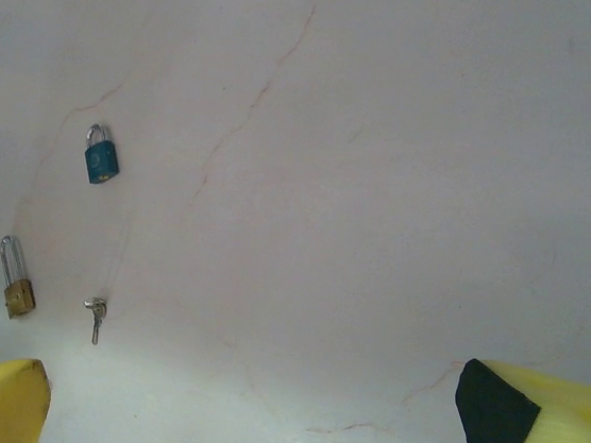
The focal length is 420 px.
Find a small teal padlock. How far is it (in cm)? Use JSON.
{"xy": [100, 153], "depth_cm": 29.5}
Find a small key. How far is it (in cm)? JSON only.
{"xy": [96, 304], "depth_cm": 30.5}
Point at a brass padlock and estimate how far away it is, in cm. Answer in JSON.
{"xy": [20, 302], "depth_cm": 35.1}
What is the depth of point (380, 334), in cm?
19.3
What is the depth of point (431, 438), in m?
0.18
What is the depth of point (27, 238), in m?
0.37
